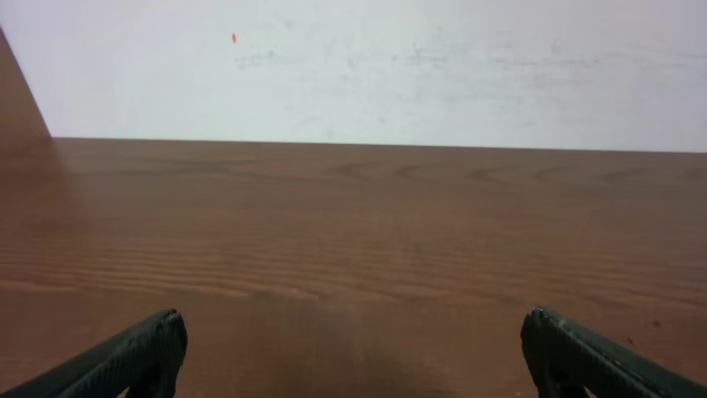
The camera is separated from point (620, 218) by 43.1 centimeters.
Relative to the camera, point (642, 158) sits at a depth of 57.9 centimeters.
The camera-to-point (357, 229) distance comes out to 40.2 centimeters.
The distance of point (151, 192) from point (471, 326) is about 41.2 centimeters.
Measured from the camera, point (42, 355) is 26.3 centimeters away.
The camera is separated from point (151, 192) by 46.1 centimeters.
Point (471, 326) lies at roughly 29.3 centimeters from the camera.
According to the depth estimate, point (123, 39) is 52.9 centimeters from the camera.
